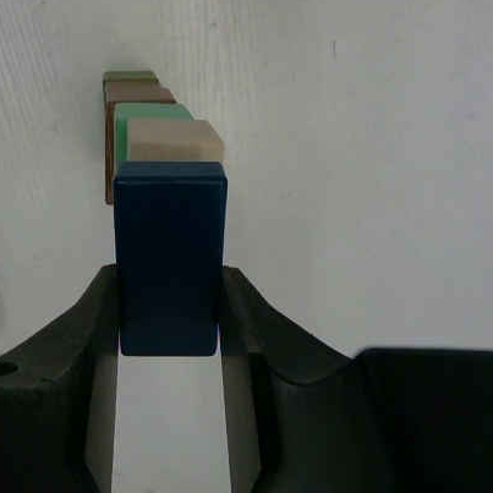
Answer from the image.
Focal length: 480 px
Should the camera swing left or right to bring the green block at 125,110 toward the centre of the view?
Answer: Left
If the camera may only move in a straight line, which of the blue block at 168,206 or the green block at 125,110 is the longer trip to bump?
Answer: The green block
Suppose a radar at the camera lens pinged once. Would the echo off the green block at 125,110 arrive after the echo off the blue block at 168,206?
Answer: Yes
Relative to the brown block at 158,138, is the camera's pointing error a leftward one?
Answer: No
If pixel rows were numbered from the bottom of the photo upward, which of the green block at 125,110 or the blue block at 168,206 would sit on a higher-numbered row?
Answer: The green block
